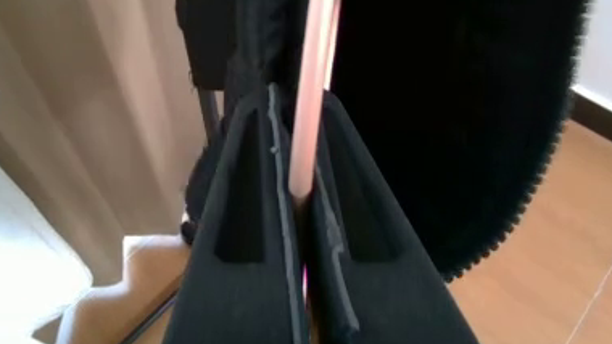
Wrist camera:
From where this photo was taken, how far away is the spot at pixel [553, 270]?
About 125.7 cm.

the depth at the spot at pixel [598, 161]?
About 141.4 cm.

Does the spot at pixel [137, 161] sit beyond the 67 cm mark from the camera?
Yep.

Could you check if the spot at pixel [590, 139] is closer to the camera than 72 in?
Yep.

